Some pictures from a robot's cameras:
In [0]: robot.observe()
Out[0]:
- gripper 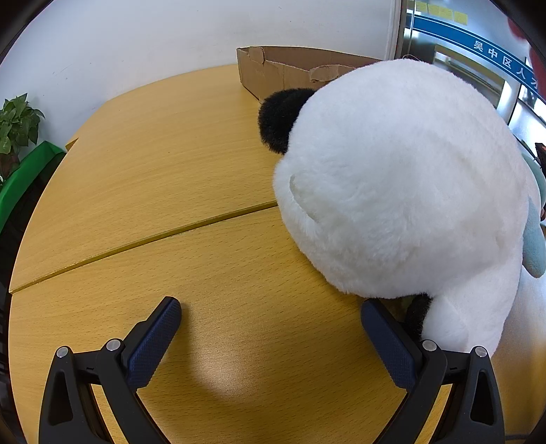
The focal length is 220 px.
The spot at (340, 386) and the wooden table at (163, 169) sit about 0.239m from each other.
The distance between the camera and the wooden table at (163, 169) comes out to 0.202m.
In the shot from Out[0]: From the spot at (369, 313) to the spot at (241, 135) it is 0.227m.
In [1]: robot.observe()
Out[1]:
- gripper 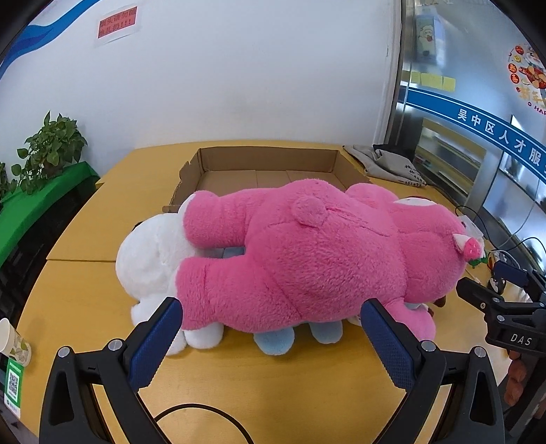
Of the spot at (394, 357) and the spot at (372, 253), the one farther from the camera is the spot at (372, 253).
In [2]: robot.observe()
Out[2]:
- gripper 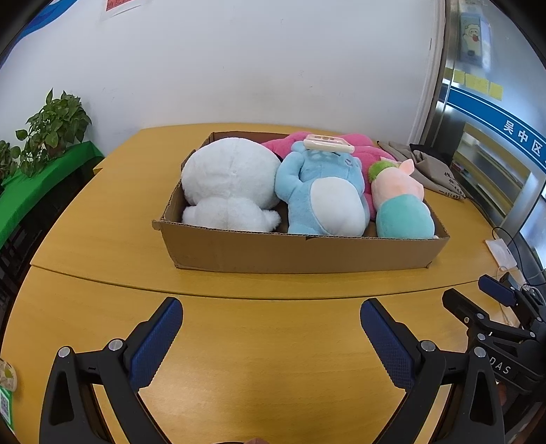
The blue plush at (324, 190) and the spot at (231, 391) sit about 0.268m from each other.
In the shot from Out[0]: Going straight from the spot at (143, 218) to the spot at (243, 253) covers 0.096m.
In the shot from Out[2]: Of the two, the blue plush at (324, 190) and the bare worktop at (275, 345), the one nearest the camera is the bare worktop.
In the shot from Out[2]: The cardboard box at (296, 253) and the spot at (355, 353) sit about 0.148m from each other.
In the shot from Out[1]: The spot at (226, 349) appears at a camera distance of 0.240m.
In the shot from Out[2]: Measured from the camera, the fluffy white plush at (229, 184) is 0.274m away.
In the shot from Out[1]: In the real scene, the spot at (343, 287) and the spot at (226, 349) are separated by 0.182m, point to point.
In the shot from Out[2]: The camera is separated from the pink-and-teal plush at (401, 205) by 0.298m.
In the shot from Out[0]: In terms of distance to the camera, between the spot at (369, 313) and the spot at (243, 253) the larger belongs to the spot at (243, 253).
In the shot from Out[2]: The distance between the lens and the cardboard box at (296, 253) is 0.262m.
